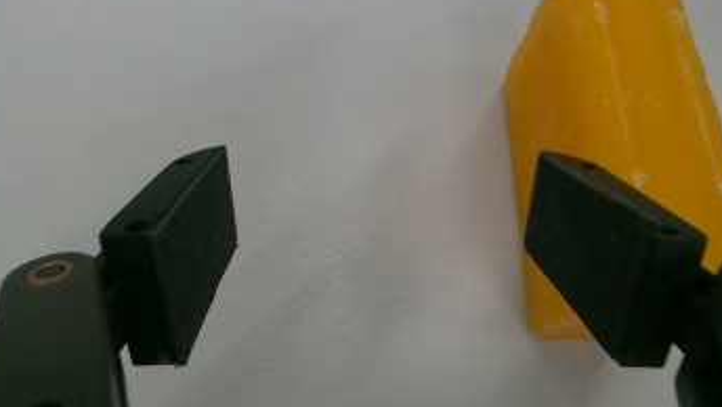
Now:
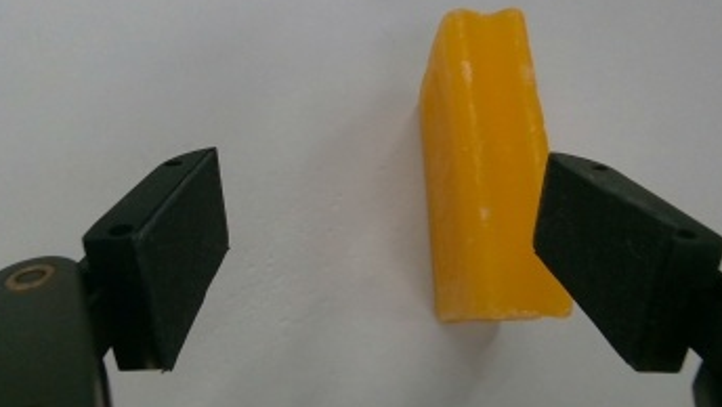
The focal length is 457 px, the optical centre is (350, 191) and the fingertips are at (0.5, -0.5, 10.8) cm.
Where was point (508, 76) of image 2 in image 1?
[654, 21]
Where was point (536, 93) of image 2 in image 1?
[692, 41]
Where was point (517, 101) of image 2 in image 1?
[668, 49]
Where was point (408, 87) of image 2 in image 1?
[490, 68]
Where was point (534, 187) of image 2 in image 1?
[702, 152]
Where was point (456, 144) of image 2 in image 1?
[589, 99]
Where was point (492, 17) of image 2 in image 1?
out of view
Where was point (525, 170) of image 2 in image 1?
[687, 133]
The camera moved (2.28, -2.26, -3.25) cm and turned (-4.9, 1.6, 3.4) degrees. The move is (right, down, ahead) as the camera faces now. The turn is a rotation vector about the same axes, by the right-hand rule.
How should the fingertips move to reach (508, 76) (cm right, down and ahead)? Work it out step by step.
Same point in image 1: (654, 21)
Lens distortion: small
Without the rotation = (654, 21) rotated by (4.9, -1.6, -3.4) degrees = (635, -40)
Disparity in x = 635 - 508 = 127 px
Pixels from centre = 635 - 350 = 285 px
Depth = (focal length * move right - pixels from centre * move ahead) / disparity = (457 * 2.28 - 285 * (-3.25)) / 127 = (1041.96 - (-926.25)) / 127 = 1968.21 / 127 = 15.5 cm
Right of the camera = (x - centre x) * depth / focal length = (508 - 350) * 15.5 / 457 = 5.4 cm
Down from the camera = (y - centre y) * depth / focal length = (76 - 191) * 15.5 / 457 = -3.9 cm
From the fingertips = (right, down, depth) - fingertips = (5.4, -3.9, 15.5) - (0.5, -0.5, 10.8) = (4.9, -3.4, 4.7) cm
Between the fingers? no
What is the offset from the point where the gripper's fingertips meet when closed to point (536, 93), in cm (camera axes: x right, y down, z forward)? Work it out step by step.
Same point in image 1: (692, 41)
Lens distortion: small
Without the rotation = (692, 41) rotated by (4.9, -1.6, -3.4) degrees = (673, -20)
Disparity in x = 673 - 536 = 137 px
Pixels from centre = 673 - 350 = 323 px
Depth = (focal length * move right - pixels from centre * move ahead) / disparity = (457 * 2.28 - 323 * (-3.25)) / 137 = (1041.96 - (-1049.75)) / 137 = 2091.71 / 137 = 15.3 cm
Right of the camera = (x - centre x) * depth / focal length = (536 - 350) * 15.3 / 457 = 6.2 cm
Down from the camera = (y - centre y) * depth / focal length = (93 - 191) * 15.3 / 457 = -3.3 cm
From the fingertips = (right, down, depth) - fingertips = (6.2, -3.3, 15.3) - (0.5, -0.5, 10.8) = (5.7, -2.8, 4.5) cm
Between the fingers? no
